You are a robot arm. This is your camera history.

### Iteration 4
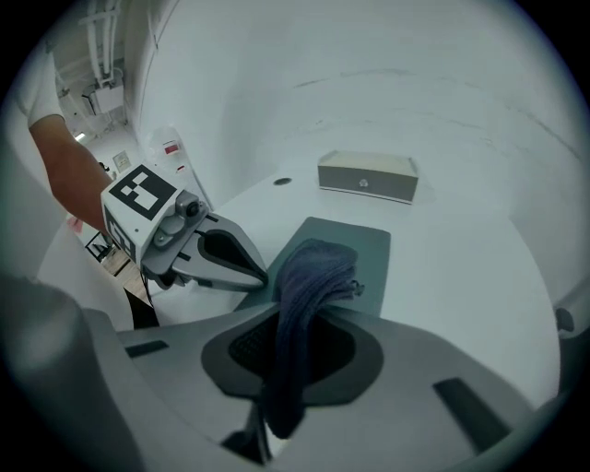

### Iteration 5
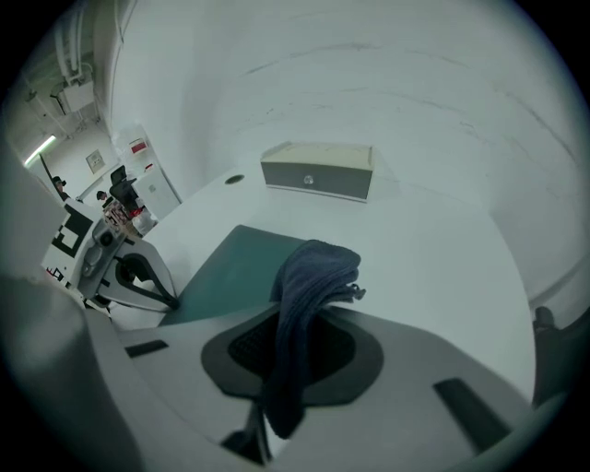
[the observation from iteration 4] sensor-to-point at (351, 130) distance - 325 mm

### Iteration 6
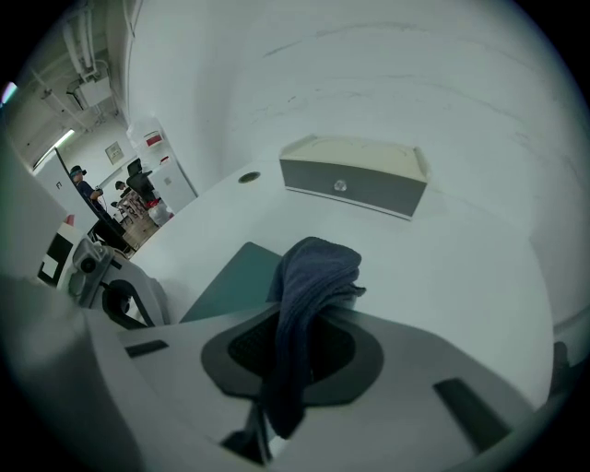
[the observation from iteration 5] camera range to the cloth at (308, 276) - 92 mm
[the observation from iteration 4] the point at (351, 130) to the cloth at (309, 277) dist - 427 mm
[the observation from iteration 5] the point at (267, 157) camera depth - 287 mm
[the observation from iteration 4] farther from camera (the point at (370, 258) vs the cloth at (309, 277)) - the point at (370, 258)
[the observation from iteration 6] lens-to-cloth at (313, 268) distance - 97 mm
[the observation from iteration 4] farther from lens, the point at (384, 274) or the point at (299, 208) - the point at (299, 208)
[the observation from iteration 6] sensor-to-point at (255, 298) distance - 131 mm
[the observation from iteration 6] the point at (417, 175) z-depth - 131 mm
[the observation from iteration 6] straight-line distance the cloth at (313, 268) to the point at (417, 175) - 170 mm
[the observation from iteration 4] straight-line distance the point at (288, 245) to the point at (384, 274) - 141 mm
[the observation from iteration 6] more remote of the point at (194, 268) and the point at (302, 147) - the point at (302, 147)
